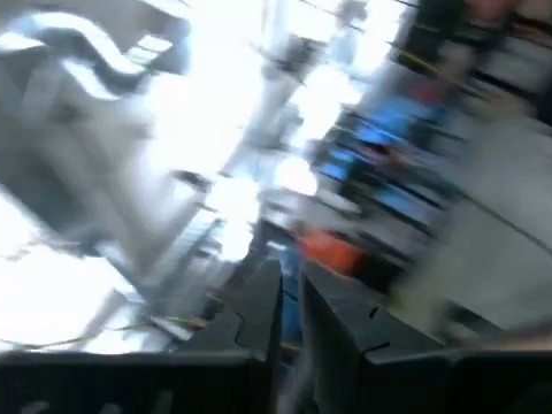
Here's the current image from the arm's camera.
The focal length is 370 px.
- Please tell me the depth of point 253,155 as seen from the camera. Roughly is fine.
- 3.0 m
